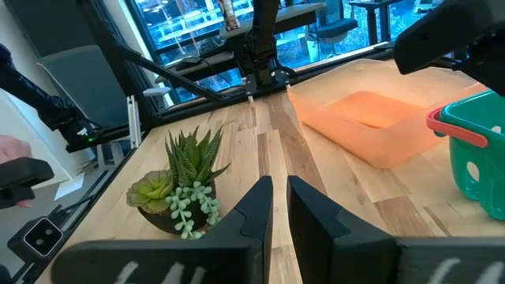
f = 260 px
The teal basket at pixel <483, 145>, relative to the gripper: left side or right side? Looks like right.
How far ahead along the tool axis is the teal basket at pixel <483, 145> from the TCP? Roughly 8.1 cm ahead of the tips.
